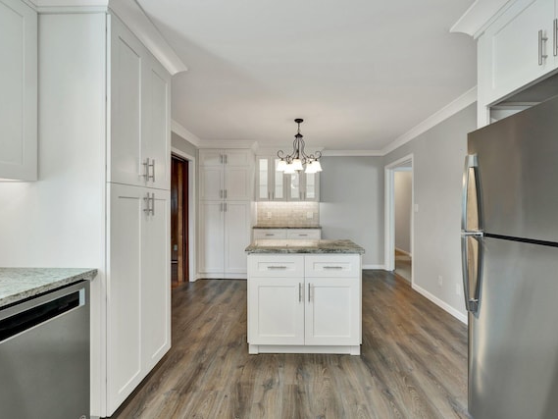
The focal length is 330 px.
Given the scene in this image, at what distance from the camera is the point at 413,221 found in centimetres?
496

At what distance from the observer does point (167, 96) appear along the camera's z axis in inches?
101

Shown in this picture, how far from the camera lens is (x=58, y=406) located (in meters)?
1.54

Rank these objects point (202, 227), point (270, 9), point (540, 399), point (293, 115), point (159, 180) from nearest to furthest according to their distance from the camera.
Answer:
point (540, 399), point (270, 9), point (159, 180), point (293, 115), point (202, 227)

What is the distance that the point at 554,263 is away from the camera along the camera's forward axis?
3.55 ft

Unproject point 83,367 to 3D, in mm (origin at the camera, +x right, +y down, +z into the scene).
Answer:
(-990, 802, 1724)

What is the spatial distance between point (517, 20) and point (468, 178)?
2.83 feet

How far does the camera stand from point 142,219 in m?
2.18

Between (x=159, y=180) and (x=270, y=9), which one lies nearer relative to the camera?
(x=270, y=9)

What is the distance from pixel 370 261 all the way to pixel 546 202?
5.55 meters

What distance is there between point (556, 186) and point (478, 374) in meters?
0.95

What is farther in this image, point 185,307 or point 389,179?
point 389,179

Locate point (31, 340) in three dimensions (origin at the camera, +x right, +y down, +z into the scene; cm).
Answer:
(-101, 53, 139)

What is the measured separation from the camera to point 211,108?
12.6 feet

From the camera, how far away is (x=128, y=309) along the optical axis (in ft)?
6.64

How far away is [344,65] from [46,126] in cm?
209

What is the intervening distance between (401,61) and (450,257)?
2262 mm

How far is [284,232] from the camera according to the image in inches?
233

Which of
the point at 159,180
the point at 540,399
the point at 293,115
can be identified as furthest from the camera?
the point at 293,115

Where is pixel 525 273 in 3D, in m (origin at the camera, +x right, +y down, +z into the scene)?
(0.91, 0.24, 1.22)

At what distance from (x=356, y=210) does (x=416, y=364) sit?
13.5 feet

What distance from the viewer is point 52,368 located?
150 centimetres
